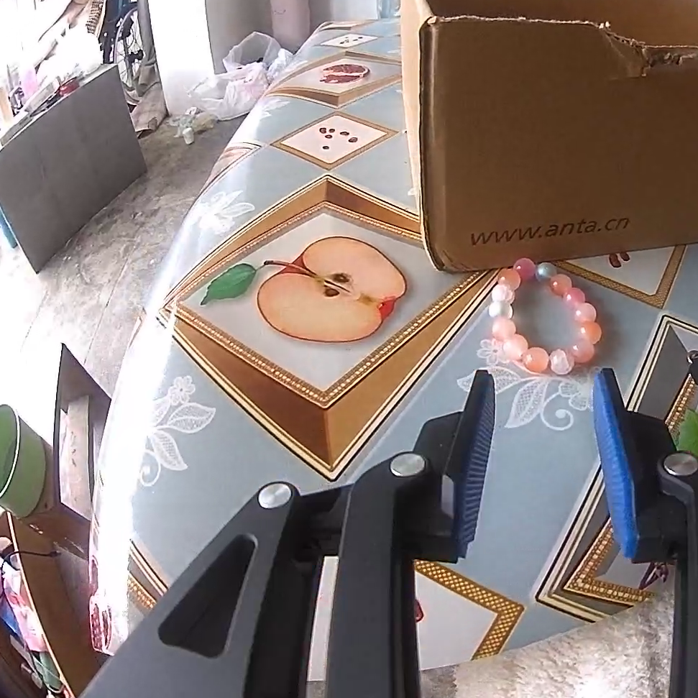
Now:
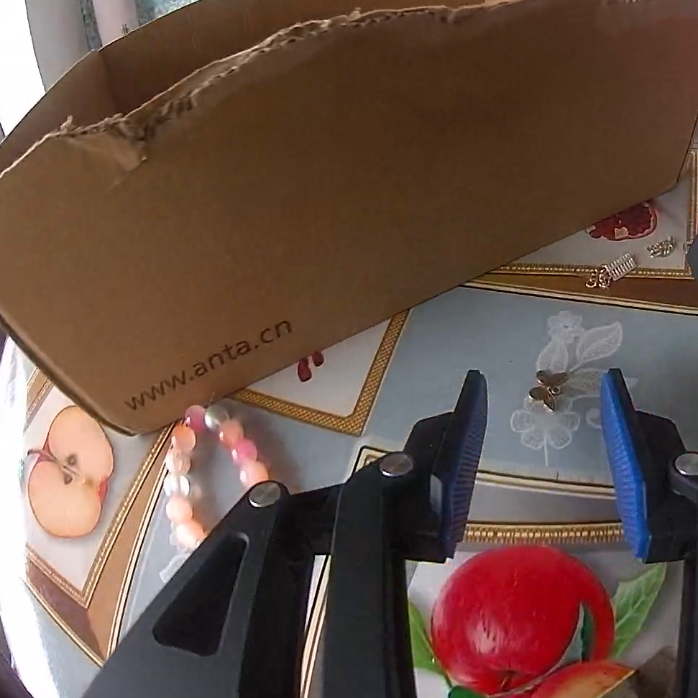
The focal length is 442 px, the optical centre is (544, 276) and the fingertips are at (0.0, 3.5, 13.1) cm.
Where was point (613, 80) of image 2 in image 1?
out of view
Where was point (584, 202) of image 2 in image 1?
out of view
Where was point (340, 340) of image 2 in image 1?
[640, 249]
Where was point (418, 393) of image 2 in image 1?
[697, 295]
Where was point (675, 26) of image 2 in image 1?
out of view
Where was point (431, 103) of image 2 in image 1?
out of view
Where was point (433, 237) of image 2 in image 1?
out of view
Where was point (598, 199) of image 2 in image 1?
out of view
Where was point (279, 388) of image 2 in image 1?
[596, 267]
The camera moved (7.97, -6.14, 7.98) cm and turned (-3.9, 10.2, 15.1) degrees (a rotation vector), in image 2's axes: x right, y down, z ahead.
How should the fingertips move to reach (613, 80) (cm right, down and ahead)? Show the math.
In image 1: out of view, so can't triangulate
Depth by eye ≈ 15.1 cm
Right of the camera ≈ 2.5 cm
Down from the camera ≈ -7.3 cm
Offset = (right, down, depth) - fingertips = (2.5, -7.3, 15.1) - (0.0, 3.5, 13.1) = (2.5, -10.8, 2.0) cm
Would the fingertips close on that exact spot? no
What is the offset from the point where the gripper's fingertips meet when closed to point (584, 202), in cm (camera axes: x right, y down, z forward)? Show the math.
In image 1: out of view, so can't triangulate
Depth by eye ≈ 19.2 cm
Right of the camera = (x - centre x) × depth / focal length = (584 - 544) × 19.2 / 442 = 1.7 cm
Down from the camera = (y - centre y) × depth / focal length = (202 - 276) × 19.2 / 442 = -3.2 cm
Offset = (right, down, depth) - fingertips = (1.7, -3.2, 19.2) - (0.0, 3.5, 13.1) = (1.7, -6.7, 6.1) cm
Would the fingertips close on that exact spot? no
